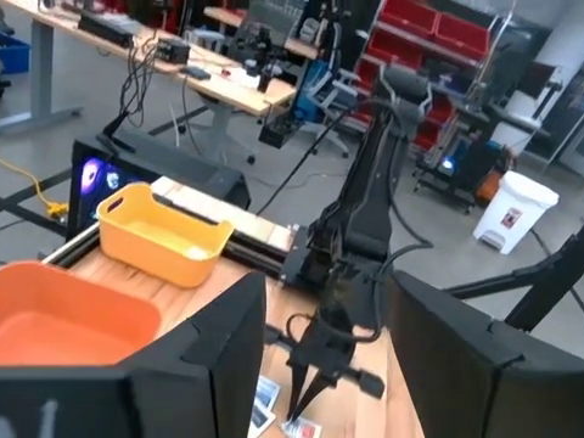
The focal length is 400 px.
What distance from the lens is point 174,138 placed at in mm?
2902

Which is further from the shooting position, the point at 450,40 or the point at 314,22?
the point at 314,22

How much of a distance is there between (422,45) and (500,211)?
6.020 feet

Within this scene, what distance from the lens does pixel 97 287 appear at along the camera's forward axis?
49.0 centimetres

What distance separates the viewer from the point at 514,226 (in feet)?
10.761

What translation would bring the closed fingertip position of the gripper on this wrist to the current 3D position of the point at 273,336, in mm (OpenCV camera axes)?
(-35, 134, 406)

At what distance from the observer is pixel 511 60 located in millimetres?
3785

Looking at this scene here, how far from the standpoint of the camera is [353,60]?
4.096m

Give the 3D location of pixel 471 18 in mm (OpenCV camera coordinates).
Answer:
(1838, -2049, 4014)

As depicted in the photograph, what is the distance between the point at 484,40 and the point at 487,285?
13.349ft

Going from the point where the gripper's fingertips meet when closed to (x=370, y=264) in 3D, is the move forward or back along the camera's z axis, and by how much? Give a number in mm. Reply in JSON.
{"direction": "forward", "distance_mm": 364}

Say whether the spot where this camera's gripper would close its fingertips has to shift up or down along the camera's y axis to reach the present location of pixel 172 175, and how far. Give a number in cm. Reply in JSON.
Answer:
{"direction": "up", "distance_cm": 15.9}

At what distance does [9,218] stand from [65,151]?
0.757 meters

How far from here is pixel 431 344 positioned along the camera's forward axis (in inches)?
3.08

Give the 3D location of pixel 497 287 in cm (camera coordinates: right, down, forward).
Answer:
(34.4, 11.6, 65.6)

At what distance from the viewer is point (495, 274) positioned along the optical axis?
3038mm

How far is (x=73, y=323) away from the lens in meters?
0.511

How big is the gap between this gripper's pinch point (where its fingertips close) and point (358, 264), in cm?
37.3

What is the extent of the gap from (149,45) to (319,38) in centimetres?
254.1

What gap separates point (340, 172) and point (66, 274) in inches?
131.65

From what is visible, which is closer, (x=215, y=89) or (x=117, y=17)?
(x=215, y=89)

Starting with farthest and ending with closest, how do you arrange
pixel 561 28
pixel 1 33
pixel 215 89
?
pixel 561 28 → pixel 1 33 → pixel 215 89

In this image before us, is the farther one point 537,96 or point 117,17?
point 537,96

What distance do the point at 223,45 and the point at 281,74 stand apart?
479 millimetres

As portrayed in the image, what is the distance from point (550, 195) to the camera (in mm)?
3179

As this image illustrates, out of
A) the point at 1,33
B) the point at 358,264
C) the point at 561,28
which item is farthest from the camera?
the point at 561,28

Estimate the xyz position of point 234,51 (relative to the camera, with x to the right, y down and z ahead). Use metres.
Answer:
(-0.348, -1.005, 2.372)
